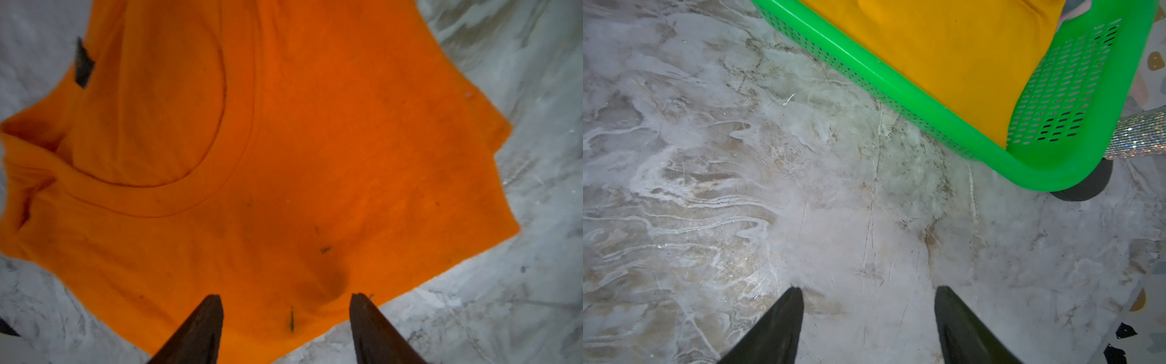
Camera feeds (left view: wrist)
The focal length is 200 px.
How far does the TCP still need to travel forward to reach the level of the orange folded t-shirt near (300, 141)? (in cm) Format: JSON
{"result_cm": 3.2}
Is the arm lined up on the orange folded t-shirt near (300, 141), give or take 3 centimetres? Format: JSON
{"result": false}
